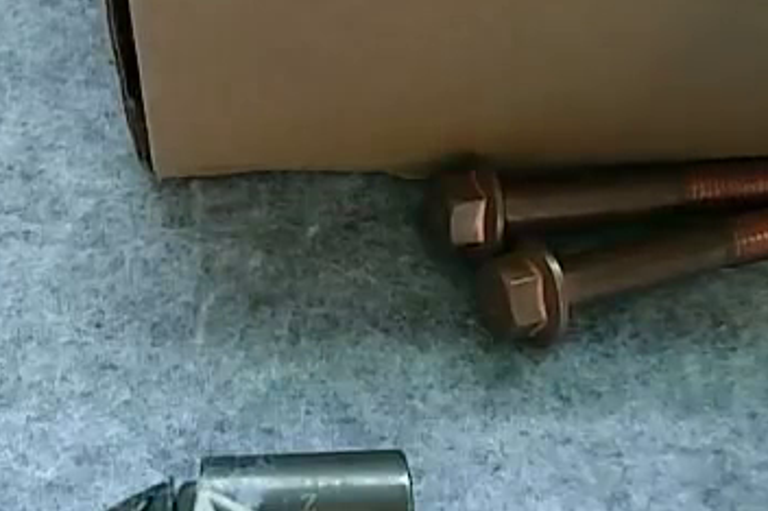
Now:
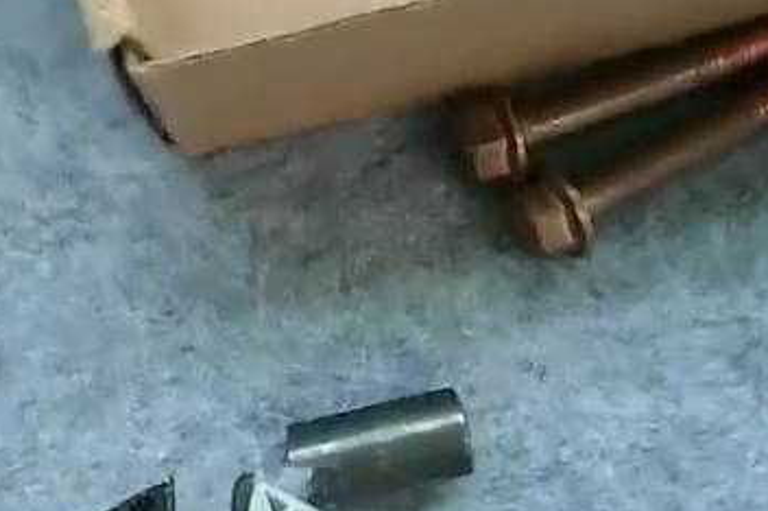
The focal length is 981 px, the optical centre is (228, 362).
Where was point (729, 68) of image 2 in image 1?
[709, 199]
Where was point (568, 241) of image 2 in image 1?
[541, 316]
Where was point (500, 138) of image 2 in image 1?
[479, 199]
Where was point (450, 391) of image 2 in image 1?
[397, 452]
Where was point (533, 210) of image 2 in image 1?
[507, 276]
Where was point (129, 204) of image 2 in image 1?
[82, 213]
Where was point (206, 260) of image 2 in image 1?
[150, 283]
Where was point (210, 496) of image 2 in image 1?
out of view
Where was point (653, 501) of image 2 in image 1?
out of view
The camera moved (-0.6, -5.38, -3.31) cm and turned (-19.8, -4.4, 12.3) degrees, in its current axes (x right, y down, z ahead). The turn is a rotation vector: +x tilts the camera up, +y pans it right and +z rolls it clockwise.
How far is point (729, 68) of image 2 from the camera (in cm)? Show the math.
In image 1: (709, 199)
Lens distortion: small
With the camera's turn undone = (709, 199) rotated by (19.8, 4.4, -12.3) degrees = (795, -339)
Shift in y = -339 - 68 = -407 px
Pixels from centre = -339 - 362 = -701 px
Depth = (focal length · move down - pixels from centre · move ahead) / shift = (981 · (-5.38) - (-701) · (-3.31)) / (-407) = (-5277.78 - 2320.31) / (-407) = -7598.09 / (-407) = 18.7 cm
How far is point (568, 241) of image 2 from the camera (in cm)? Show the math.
In image 1: (541, 316)
Lens distortion: small
With the camera's turn undone = (541, 316) rotated by (19.8, 4.4, -12.3) degrees = (602, -135)
Shift in y = -135 - 241 = -376 px
Pixels from centre = -135 - 362 = -497 px
Depth = (focal length · move down - pixels from centre · move ahead) / shift = (981 · (-5.38) - (-497) · (-3.31)) / (-376) = (-5277.78 - 1645.07) / (-376) = -6922.85 / (-376) = 18.4 cm
